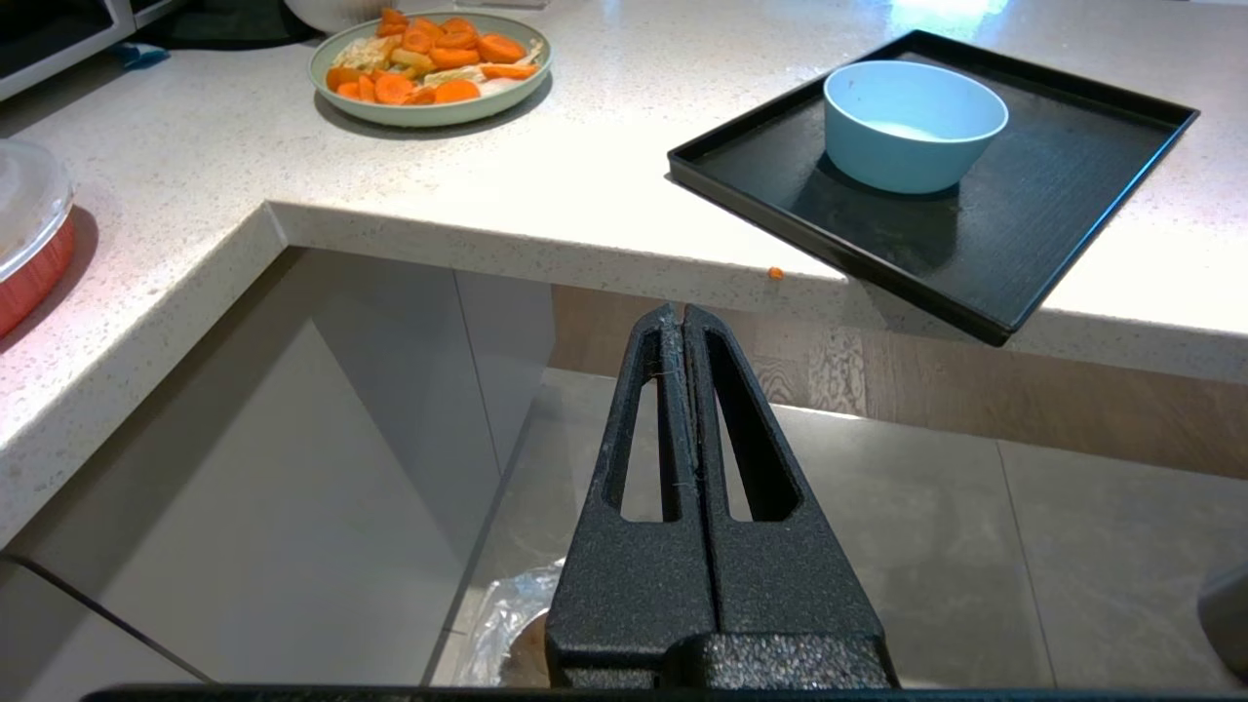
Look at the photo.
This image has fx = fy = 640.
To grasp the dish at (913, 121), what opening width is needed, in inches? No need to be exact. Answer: 4 in
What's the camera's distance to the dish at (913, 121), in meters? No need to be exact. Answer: 0.47 m
